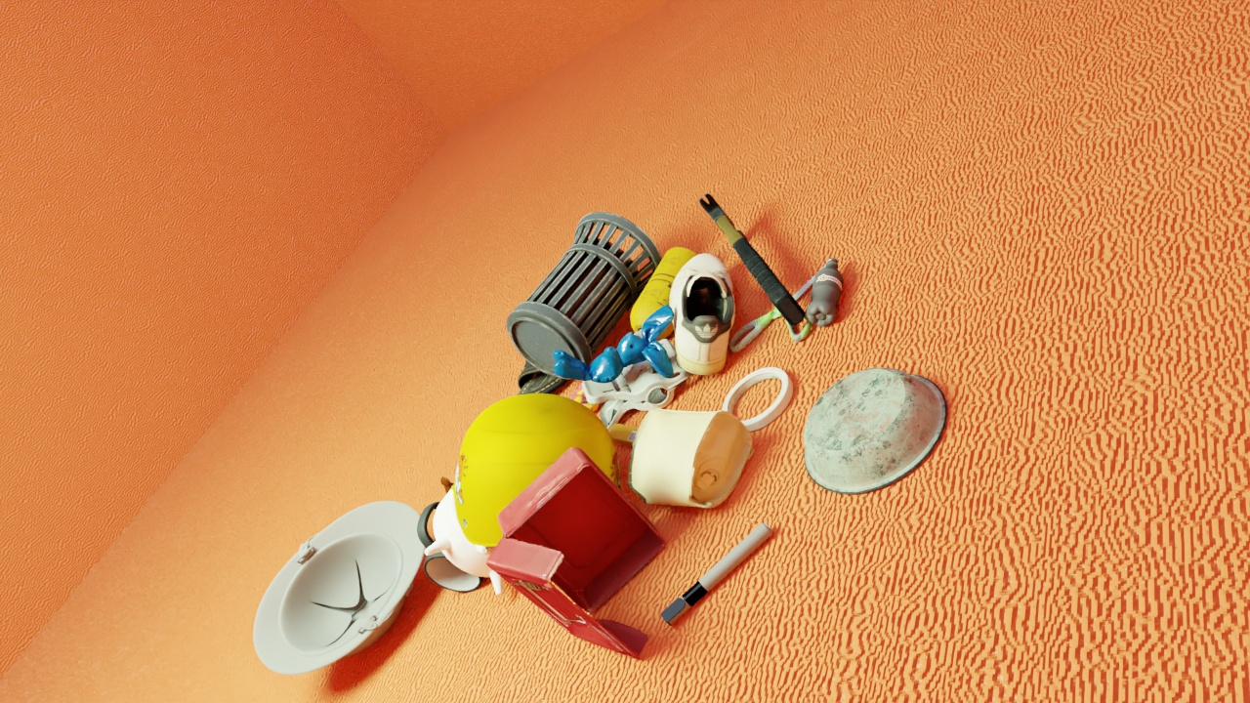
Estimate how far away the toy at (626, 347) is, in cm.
119.3
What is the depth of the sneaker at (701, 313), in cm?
122.4
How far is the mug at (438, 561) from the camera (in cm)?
118.6
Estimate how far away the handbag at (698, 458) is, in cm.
102.5
